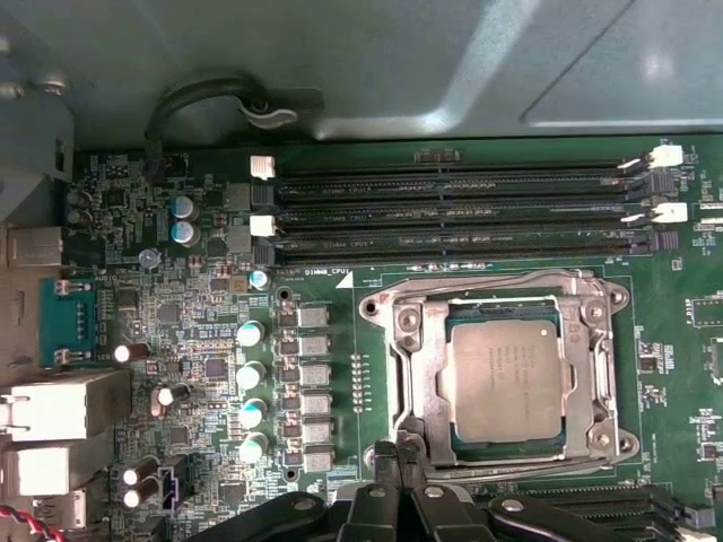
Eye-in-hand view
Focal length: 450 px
From the camera's viewpoint, the closer of the thin silvery frame cover near [582, 374] and the spot at pixel [603, 68] is the spot at pixel [603, 68].
The socket near [427, 367] and the grey sheet-metal case wall near [452, 69] differ in depth, and the closer of them is the grey sheet-metal case wall.
Of the spot at pixel [418, 470] and the chip near [504, 378], the shallower in depth is the spot at pixel [418, 470].
Along the camera's viewing axis, the spot at pixel [520, 352] is 0.160 m out.
